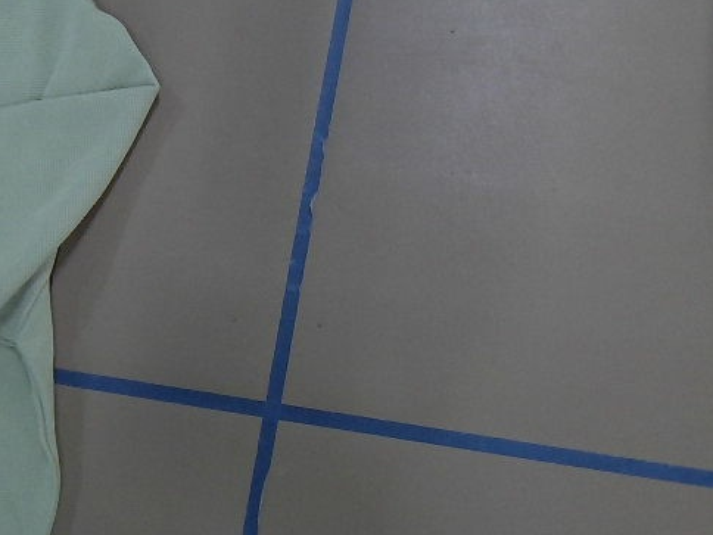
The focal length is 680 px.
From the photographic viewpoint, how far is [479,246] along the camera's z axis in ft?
1.427

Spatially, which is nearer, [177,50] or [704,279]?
[704,279]

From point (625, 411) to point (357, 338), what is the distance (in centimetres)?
17.0

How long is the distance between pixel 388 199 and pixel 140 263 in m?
0.166

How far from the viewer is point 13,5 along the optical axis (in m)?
0.476

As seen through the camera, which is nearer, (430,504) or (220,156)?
(430,504)

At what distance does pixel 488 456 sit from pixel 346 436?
0.285 feet

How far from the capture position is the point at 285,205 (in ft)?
1.459

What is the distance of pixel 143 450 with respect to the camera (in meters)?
0.422

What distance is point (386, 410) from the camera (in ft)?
1.379

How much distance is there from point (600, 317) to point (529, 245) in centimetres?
6.2

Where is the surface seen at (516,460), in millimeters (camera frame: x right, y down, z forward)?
(97, 117, 413)

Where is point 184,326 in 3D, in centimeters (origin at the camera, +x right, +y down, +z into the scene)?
(-10.9, 3.8, 43.4)

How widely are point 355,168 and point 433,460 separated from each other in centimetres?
19.1

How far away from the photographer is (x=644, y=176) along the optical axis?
1.438 ft

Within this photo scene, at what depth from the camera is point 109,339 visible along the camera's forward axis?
43.4cm

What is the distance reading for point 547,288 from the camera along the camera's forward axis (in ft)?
1.407

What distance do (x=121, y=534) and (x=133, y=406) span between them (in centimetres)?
7.7

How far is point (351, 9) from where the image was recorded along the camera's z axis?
18.33 inches

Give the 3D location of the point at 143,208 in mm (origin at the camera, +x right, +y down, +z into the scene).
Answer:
(-140, -39, 449)

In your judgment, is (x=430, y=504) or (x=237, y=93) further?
(x=237, y=93)
